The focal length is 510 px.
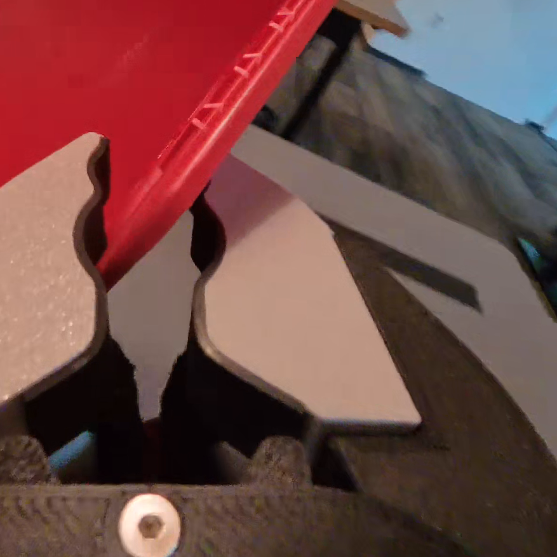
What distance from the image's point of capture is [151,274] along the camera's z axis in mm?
399

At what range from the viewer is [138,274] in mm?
392

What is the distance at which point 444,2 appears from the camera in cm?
419.9

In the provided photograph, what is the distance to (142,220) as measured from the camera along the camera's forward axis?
10.4 centimetres

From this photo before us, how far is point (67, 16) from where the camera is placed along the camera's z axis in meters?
0.189

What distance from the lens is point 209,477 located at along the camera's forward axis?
31.9 centimetres

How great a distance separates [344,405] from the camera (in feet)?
0.243

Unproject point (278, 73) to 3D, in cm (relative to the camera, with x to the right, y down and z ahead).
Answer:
(0.0, -5.0, 12.0)

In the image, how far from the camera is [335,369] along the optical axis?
0.256 ft

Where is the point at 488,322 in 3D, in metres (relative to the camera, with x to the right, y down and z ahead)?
(0.199, 0.033, 0.613)

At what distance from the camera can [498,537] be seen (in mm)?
67
